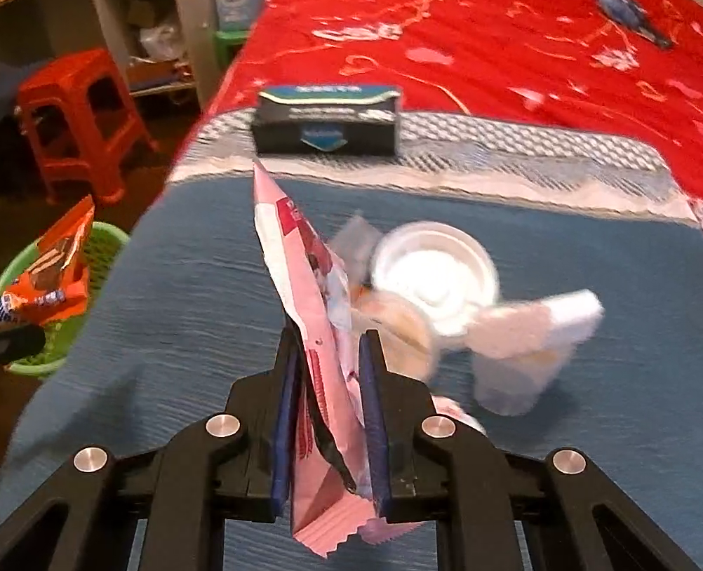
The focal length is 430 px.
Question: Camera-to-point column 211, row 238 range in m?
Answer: Roughly 0.392 m.

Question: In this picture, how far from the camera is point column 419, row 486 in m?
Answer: I'd estimate 0.067 m.

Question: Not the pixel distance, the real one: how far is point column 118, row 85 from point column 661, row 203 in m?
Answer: Just about 1.578 m.

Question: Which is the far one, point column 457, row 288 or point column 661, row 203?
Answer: It would be point column 661, row 203.

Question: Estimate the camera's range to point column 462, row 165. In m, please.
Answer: About 0.457 m from the camera.

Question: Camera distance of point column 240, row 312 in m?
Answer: It's about 0.330 m away.

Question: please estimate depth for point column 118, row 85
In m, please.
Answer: The camera is 1.247 m from point column 118, row 85.

